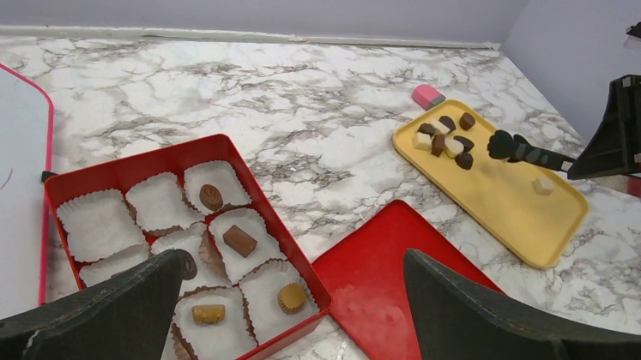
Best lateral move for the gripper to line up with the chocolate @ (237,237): left.
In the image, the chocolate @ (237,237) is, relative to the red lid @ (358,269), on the left.
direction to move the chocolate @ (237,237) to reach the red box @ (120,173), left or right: left
